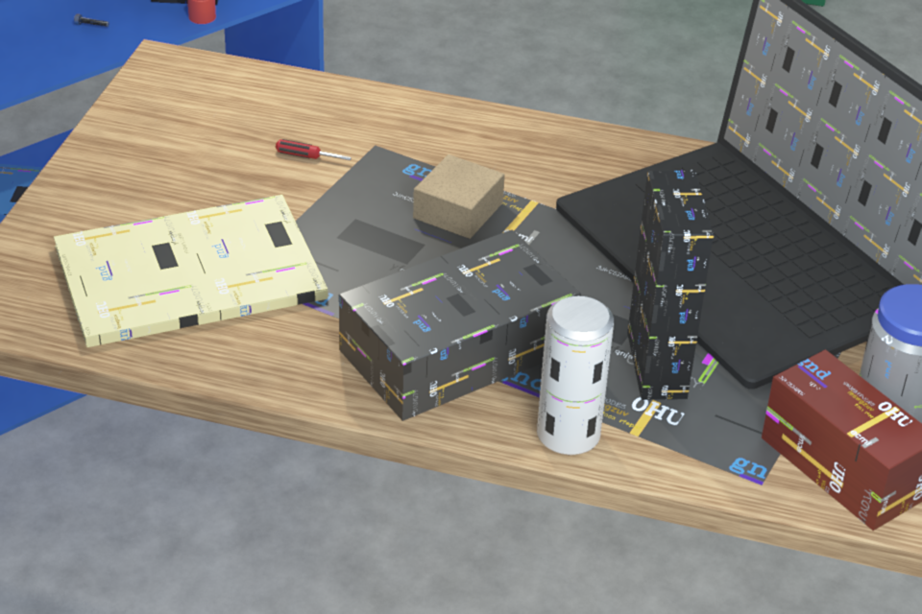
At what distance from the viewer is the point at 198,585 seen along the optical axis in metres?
2.503

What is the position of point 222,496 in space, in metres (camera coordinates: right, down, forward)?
(-0.346, 0.275, 2.635)

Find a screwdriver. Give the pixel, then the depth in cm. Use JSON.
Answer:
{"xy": [303, 150], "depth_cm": 180.8}

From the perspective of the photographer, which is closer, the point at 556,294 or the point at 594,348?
the point at 594,348

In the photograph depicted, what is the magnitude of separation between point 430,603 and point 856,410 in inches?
45.07

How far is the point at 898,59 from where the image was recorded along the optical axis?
3619mm

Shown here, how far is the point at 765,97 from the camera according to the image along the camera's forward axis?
1.765 meters

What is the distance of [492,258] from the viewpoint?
5.244 feet

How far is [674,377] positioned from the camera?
5.070 ft

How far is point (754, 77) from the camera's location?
177.3cm

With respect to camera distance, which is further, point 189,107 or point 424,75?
point 424,75

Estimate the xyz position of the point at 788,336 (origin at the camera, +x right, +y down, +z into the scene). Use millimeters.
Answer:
(290, 26, 1614)

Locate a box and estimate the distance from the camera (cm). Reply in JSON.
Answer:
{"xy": [668, 284], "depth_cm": 147.8}

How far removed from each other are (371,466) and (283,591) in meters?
0.270

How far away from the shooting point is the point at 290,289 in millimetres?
1640

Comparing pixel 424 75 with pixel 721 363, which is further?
pixel 424 75

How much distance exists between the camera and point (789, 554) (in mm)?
2588

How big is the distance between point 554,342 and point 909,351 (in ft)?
0.930

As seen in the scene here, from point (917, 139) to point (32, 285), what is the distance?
80.4cm
